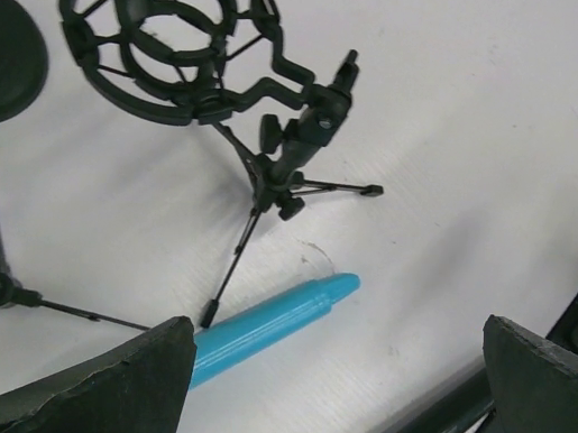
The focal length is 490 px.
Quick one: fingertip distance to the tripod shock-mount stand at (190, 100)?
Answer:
13.4cm
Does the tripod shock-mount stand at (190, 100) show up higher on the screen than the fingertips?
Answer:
yes
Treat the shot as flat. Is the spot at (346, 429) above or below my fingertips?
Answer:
below
